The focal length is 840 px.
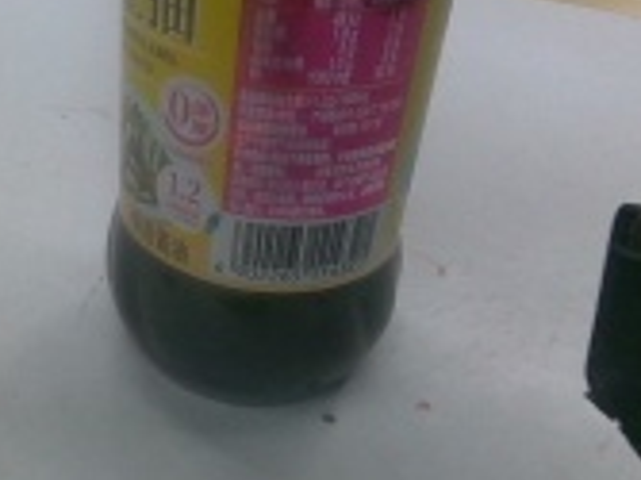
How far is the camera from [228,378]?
174mm

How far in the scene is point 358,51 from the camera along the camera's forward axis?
5.36 inches

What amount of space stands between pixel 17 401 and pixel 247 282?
0.059 m

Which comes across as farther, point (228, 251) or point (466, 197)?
point (466, 197)

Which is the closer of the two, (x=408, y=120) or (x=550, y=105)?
(x=408, y=120)

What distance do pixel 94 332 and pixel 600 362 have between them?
13.0cm

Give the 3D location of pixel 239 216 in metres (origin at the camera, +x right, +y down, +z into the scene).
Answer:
(-0.015, -0.004, 0.152)

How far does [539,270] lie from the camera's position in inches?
9.48

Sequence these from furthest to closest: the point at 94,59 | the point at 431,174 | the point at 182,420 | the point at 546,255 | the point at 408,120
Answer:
the point at 94,59 > the point at 431,174 > the point at 546,255 > the point at 182,420 > the point at 408,120

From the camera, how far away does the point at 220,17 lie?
131mm

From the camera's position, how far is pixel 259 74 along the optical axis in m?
0.136

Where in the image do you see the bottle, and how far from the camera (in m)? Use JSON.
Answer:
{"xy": [274, 51], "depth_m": 0.133}

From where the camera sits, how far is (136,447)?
0.557 ft

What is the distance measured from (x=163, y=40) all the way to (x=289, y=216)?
0.039m

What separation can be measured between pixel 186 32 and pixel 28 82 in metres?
0.179

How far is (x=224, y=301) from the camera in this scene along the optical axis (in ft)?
0.535

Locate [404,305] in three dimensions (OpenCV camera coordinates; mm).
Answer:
(20, 16, 220)

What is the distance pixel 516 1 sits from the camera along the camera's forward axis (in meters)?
0.415
